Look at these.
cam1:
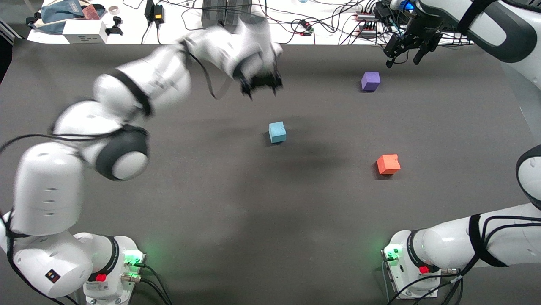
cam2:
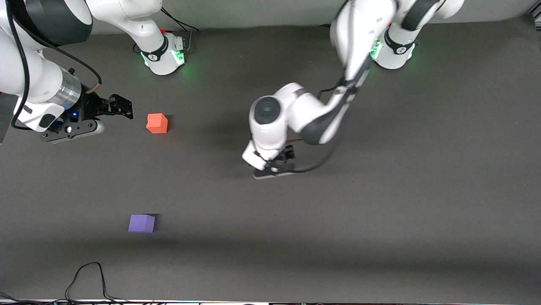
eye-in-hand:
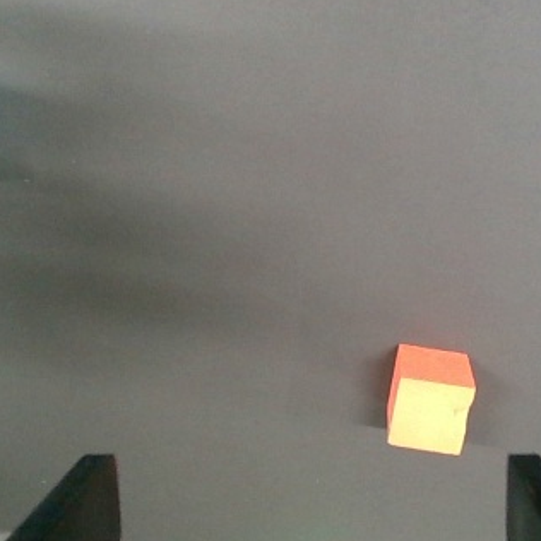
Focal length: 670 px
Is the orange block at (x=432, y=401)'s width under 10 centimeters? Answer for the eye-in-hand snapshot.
yep

